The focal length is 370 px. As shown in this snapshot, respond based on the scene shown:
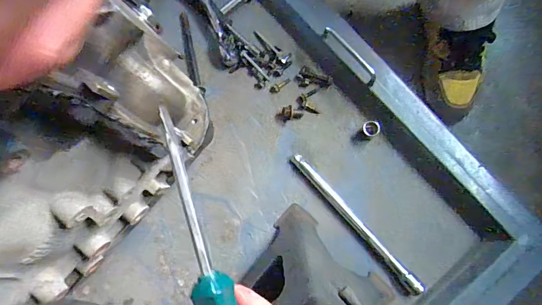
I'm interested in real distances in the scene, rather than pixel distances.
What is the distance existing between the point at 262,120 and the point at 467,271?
34.7 centimetres

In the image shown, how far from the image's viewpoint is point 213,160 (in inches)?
22.17

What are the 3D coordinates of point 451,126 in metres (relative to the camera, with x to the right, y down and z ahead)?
(0.368, -0.053, 0.754)

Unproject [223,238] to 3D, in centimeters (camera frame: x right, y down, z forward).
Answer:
(-7.0, 12.5, 53.7)

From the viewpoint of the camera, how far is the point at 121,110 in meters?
0.246

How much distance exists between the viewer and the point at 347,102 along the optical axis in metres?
0.556

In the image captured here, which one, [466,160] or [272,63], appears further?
[272,63]

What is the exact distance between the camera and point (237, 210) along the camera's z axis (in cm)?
54.6

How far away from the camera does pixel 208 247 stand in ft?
1.761

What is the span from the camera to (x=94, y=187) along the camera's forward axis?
304 millimetres

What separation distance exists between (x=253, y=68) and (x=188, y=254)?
0.985ft

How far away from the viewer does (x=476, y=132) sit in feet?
2.221

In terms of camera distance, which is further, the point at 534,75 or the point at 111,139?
the point at 534,75

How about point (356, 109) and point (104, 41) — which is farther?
point (356, 109)

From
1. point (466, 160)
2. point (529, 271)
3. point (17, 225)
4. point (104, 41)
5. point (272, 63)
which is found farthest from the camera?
point (272, 63)

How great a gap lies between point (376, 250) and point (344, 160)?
0.442ft

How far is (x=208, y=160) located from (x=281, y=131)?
4.68 inches

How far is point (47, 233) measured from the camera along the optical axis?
0.974ft

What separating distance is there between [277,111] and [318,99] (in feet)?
0.215

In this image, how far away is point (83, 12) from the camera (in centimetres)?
7.9

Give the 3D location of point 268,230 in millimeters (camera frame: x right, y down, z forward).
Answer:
(-3, 115, 542)

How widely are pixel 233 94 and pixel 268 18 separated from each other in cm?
13.4

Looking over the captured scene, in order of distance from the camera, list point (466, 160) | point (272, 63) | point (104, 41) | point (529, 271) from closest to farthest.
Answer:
point (104, 41), point (529, 271), point (466, 160), point (272, 63)
